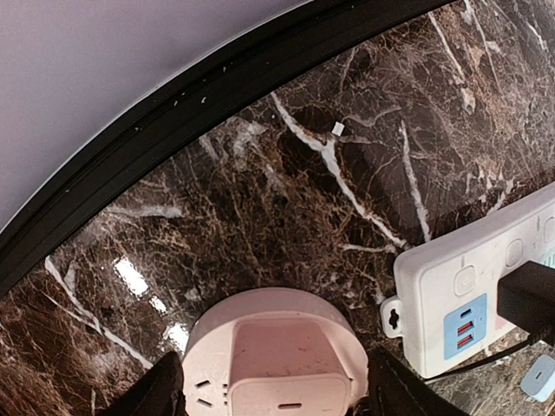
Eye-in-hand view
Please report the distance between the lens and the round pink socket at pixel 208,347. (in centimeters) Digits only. 12.5
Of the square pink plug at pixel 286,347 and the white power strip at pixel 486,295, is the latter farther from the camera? yes
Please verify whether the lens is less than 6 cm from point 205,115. no
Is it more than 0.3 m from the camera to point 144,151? no
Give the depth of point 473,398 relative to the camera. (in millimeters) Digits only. 184
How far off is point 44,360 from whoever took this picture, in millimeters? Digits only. 150
